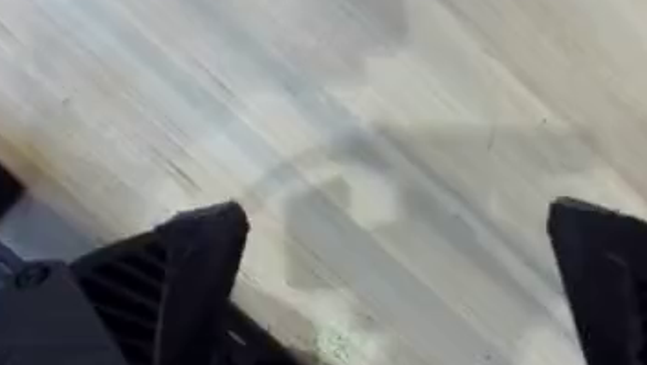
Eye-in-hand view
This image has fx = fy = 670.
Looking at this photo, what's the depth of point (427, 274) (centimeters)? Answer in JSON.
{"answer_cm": 45.8}
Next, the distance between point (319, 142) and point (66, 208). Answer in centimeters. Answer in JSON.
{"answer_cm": 17.2}
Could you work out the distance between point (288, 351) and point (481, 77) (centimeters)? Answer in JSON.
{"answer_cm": 22.8}
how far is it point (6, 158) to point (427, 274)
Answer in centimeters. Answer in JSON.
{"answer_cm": 28.7}
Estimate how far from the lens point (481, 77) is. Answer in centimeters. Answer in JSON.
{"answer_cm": 43.7}
